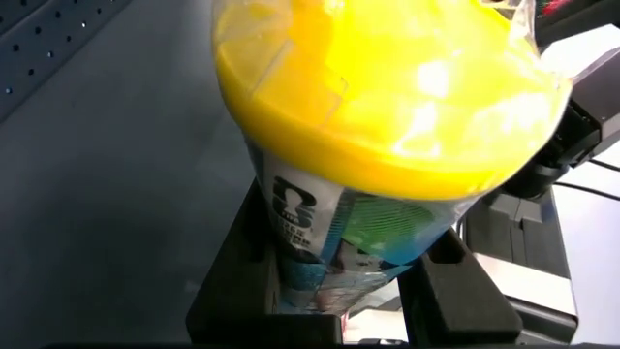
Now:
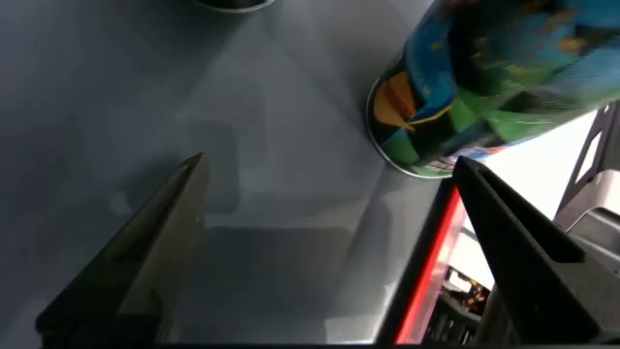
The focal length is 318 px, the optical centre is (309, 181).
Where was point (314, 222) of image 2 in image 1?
out of view
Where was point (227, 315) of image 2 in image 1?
out of view
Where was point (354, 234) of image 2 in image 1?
out of view
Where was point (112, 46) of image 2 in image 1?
[35, 300]
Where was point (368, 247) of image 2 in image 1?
out of view
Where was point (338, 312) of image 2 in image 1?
out of view
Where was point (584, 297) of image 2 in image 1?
on the gripper
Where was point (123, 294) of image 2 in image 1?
on the gripper
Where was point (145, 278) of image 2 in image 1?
on the gripper
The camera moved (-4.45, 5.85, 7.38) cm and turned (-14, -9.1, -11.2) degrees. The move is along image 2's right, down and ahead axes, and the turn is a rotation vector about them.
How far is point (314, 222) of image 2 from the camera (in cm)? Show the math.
In image 1: out of view, so can't triangulate
Depth by eye ~ 14.9 cm
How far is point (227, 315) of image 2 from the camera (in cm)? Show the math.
In image 1: out of view, so can't triangulate
Depth by eye ~ 13.5 cm
